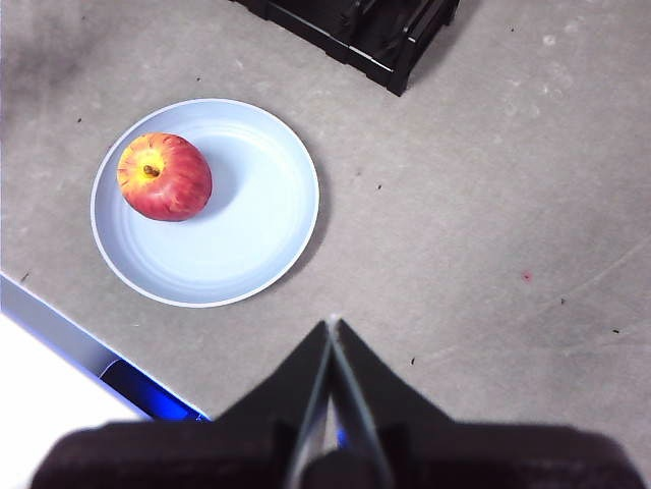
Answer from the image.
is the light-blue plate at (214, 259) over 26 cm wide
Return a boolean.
False
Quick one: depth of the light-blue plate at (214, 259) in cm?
40.8 cm.
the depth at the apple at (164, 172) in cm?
36.2 cm.
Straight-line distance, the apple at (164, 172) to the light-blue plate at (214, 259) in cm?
8.8 cm.
